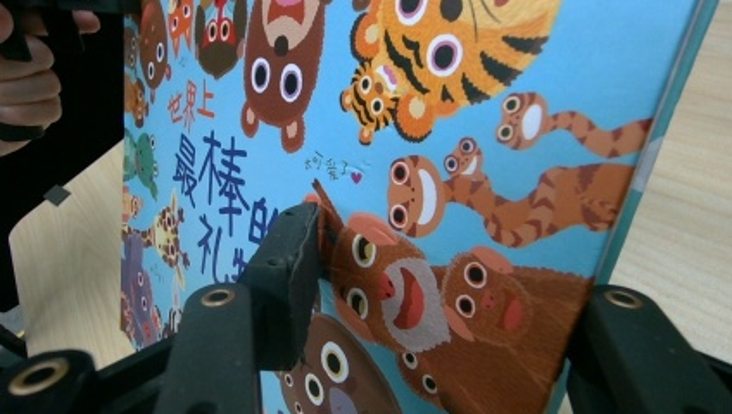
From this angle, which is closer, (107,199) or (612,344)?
(612,344)

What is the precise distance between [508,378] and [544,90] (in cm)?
5.1

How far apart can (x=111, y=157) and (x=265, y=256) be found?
0.48 metres

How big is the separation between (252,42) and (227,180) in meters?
0.06

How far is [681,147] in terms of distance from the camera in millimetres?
216

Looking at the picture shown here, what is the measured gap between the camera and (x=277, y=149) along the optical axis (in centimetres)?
11.6

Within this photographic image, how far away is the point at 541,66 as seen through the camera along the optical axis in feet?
0.20

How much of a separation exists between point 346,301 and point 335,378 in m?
0.03

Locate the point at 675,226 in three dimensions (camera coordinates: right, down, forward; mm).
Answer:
(159, 10, 191)

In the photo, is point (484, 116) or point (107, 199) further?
point (107, 199)

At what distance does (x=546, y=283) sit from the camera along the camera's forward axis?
6.3cm

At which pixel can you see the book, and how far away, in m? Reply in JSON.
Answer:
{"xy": [484, 104], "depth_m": 0.067}

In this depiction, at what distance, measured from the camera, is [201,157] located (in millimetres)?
170

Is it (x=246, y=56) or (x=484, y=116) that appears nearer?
(x=484, y=116)

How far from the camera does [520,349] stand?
6.7 centimetres

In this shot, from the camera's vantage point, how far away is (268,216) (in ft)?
0.41

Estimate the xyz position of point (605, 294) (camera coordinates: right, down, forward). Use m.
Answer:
(0.042, 0.015, 0.065)

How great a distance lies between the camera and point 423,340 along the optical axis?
3.16 inches
